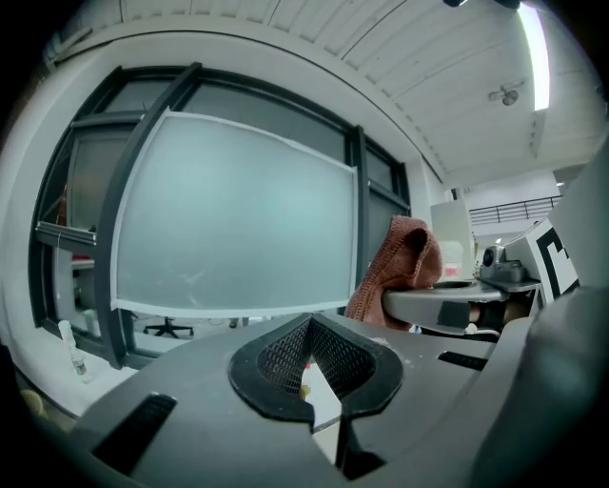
Depth comparison of the cloth at (400, 262) and the pane at (228, 219): the farther is the pane.
Depth comparison of the spot at (367, 258) and the spot at (183, 221): the farther is the spot at (367, 258).
Depth comparison of the spot at (201, 223) and the spot at (360, 219): the farther is the spot at (360, 219).
Depth comparison of the spot at (397, 125) and the spot at (395, 149): the farther is the spot at (395, 149).
The straight-line distance between the cloth at (400, 262) and the spot at (395, 149) is 217.8 cm.
